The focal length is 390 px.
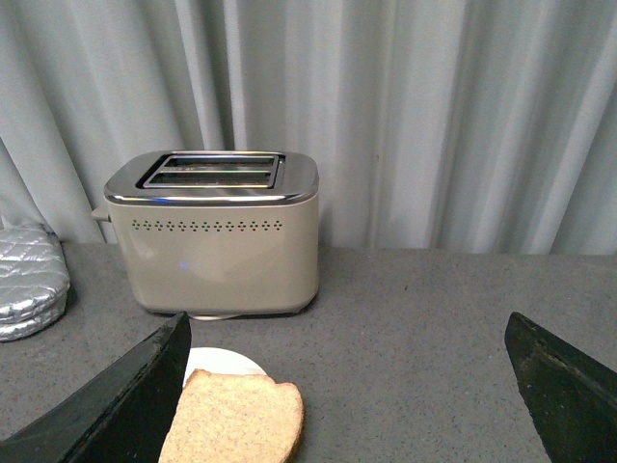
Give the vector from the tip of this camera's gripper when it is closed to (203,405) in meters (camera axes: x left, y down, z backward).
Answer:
(0.111, 0.143, -0.273)

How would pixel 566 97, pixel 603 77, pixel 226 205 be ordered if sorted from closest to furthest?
pixel 226 205 < pixel 603 77 < pixel 566 97

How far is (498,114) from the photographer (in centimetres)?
56.1

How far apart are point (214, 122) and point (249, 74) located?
0.282ft

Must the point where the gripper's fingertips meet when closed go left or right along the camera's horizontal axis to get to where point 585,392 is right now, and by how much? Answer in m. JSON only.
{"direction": "right", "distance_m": 0.046}

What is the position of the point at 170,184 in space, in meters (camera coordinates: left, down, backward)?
(0.157, -0.058, -0.434)

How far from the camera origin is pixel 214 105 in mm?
566

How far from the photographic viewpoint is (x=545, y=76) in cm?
52.0

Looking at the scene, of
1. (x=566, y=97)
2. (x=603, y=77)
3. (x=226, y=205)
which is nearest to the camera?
(x=226, y=205)

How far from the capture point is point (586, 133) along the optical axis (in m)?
0.54

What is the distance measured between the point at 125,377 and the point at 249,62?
54.8 centimetres

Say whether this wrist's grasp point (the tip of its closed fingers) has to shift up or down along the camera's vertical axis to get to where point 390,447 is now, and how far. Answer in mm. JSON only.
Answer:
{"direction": "down", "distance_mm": 175}

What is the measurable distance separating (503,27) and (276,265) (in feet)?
1.45

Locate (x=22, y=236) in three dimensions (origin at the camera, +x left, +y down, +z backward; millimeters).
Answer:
(466, 1, -619)

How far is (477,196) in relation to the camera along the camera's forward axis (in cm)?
63.0

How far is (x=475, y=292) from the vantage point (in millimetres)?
556

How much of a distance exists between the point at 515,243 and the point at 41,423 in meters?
0.72

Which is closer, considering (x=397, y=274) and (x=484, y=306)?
(x=484, y=306)

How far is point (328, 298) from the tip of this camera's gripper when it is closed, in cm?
44.9

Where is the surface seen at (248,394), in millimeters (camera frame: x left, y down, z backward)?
(60, 155, -375)

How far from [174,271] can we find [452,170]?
0.45 metres

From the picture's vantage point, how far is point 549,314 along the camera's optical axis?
513 mm

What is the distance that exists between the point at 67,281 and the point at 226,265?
239 mm

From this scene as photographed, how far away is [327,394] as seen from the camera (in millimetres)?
407

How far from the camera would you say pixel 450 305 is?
1.738 feet

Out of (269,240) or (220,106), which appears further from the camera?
(220,106)

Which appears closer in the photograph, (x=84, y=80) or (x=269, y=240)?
(x=269, y=240)
